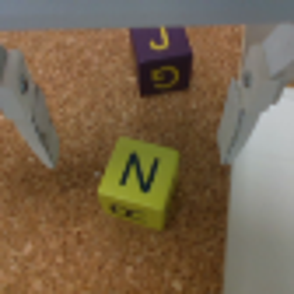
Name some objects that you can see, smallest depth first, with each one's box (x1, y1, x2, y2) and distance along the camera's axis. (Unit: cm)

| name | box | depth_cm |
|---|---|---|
| yellow letter cube | [98, 136, 178, 231] | 18.4 |
| purple letter cube | [130, 28, 192, 94] | 22.7 |

